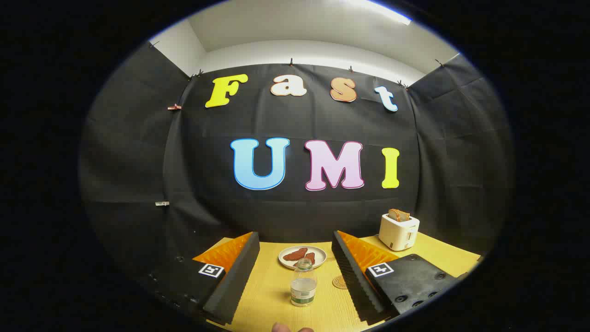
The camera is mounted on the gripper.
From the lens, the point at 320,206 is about 79.3 centimetres away.
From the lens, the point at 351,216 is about 81.0 centimetres away.
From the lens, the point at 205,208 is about 75.4 centimetres away.
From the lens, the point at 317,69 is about 93.7 centimetres away.
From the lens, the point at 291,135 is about 82.8 centimetres away.
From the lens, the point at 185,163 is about 75.3 centimetres away.
